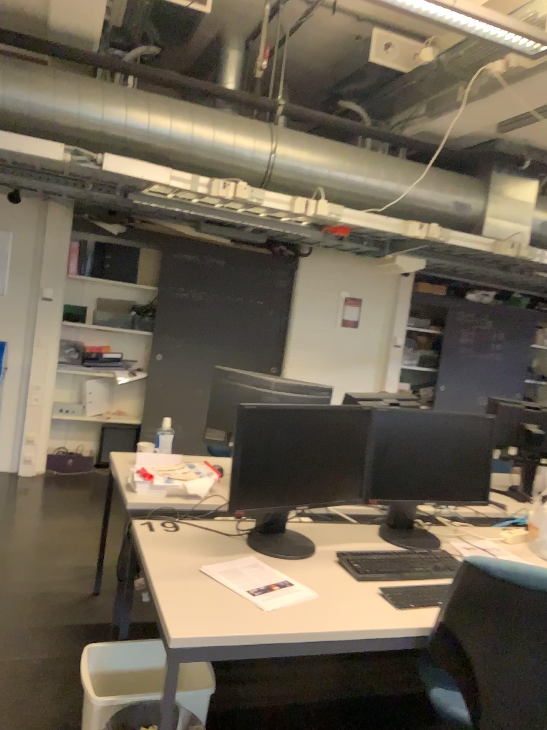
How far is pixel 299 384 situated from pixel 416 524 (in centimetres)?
76

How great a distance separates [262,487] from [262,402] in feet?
1.00

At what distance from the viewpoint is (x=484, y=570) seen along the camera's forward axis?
4.92 feet

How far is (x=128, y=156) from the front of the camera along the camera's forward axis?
3203 millimetres

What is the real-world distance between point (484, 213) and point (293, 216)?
132 centimetres

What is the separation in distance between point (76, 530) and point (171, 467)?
5.05 ft

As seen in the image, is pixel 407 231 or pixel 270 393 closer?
pixel 270 393

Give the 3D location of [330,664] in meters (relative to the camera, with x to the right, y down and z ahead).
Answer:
(0.25, 1.33, 2.71)

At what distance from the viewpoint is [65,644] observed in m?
2.61

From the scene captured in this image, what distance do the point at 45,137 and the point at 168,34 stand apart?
156 cm

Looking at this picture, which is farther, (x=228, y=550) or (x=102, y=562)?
(x=102, y=562)

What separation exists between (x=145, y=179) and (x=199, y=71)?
5.03 feet

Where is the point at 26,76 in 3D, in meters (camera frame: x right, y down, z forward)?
(-1.29, -1.48, 3.18)

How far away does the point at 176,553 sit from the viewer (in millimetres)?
1929

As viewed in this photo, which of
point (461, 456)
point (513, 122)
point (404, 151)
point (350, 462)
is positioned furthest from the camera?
point (404, 151)

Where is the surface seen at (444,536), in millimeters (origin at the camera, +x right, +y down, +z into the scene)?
(691, 704, 2494)

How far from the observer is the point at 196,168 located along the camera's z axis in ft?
11.0

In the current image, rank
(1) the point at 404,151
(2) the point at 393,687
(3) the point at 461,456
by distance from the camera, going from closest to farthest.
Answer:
(3) the point at 461,456
(2) the point at 393,687
(1) the point at 404,151

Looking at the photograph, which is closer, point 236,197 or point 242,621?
point 242,621

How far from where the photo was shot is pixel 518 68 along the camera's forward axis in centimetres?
304

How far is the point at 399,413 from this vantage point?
2.29 meters

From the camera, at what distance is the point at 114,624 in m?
2.33

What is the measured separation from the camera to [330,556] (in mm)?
2084
